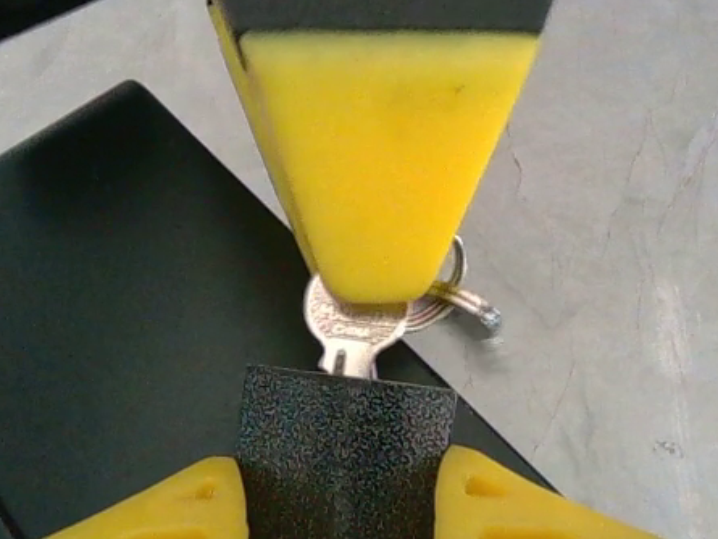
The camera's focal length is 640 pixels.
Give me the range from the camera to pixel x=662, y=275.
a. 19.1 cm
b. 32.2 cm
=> b.
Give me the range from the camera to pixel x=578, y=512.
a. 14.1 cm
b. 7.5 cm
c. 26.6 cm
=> b.
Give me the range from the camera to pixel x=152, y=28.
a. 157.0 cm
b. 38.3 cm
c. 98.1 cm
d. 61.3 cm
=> b.
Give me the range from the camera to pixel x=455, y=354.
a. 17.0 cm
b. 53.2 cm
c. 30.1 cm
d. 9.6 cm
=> c.
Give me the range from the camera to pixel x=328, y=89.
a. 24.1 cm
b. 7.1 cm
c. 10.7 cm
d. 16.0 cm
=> b.
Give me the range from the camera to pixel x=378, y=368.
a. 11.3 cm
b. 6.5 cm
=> a.
